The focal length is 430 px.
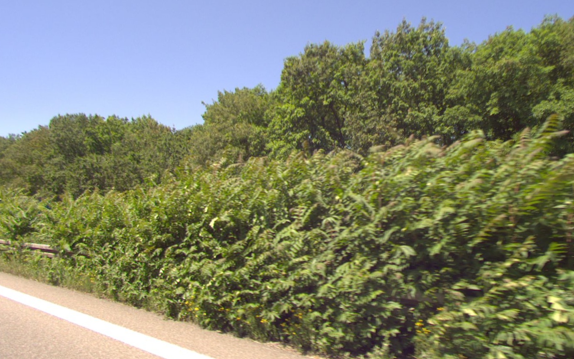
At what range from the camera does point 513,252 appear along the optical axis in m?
3.64

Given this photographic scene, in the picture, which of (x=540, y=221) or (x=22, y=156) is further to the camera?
(x=22, y=156)

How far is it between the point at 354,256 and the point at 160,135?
76.1 metres

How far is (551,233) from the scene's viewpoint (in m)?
3.59

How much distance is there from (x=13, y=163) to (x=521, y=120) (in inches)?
3347

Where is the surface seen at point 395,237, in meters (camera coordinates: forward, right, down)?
(4.30, 1.11, 0.57)

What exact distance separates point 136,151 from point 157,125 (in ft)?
35.5

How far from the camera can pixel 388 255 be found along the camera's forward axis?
440 cm

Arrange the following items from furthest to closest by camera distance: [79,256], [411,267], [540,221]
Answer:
[79,256] > [411,267] > [540,221]

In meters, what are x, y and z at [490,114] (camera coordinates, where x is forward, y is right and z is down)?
(36.77, 17.60, -5.45)

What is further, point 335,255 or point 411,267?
point 335,255

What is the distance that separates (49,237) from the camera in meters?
11.4

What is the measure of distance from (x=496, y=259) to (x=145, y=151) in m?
73.4

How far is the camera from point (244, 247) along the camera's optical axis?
595cm

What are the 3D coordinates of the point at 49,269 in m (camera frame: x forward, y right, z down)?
(10.06, -5.38, 1.99)

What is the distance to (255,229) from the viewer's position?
20.0 ft

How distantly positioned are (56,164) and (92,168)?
17158 millimetres

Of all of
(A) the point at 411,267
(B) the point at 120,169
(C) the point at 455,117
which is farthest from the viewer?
(B) the point at 120,169

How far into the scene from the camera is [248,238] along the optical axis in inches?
248

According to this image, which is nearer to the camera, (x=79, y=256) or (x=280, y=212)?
(x=280, y=212)

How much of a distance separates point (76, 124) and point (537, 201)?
87.3 m

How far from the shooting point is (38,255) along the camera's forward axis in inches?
441

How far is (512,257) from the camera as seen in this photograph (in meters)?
3.66
